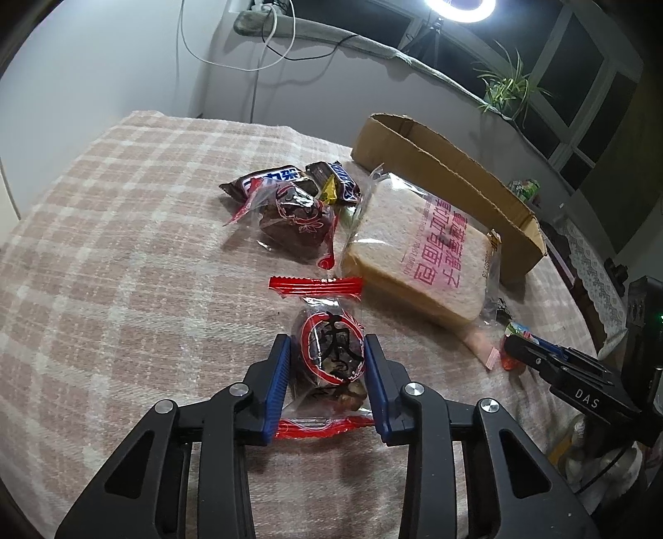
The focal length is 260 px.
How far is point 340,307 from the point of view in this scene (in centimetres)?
11.9

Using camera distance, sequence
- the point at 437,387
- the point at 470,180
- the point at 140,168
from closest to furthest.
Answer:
the point at 437,387
the point at 140,168
the point at 470,180

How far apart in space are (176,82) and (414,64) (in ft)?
1.91

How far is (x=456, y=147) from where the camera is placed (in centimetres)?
33.0

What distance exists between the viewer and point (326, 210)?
0.518ft

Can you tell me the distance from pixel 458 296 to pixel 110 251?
22.1 cm

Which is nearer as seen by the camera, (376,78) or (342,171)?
(342,171)

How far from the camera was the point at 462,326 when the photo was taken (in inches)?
5.82

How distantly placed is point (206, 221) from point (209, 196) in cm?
3.0

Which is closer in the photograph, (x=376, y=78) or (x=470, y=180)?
(x=470, y=180)

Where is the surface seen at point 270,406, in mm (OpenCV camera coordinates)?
(-18, 42, 74)

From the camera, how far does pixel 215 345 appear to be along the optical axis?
11.2 cm

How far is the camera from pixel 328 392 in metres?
0.10

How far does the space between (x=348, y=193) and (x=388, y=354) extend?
136 mm

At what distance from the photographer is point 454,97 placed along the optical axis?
54.3 centimetres

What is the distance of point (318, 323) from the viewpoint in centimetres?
11.0

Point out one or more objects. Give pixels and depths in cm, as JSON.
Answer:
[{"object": "red-sealed meat snack", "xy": [330, 357], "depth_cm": 10.5}]

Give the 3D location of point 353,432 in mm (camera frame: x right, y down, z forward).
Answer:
(13, 76, 107)
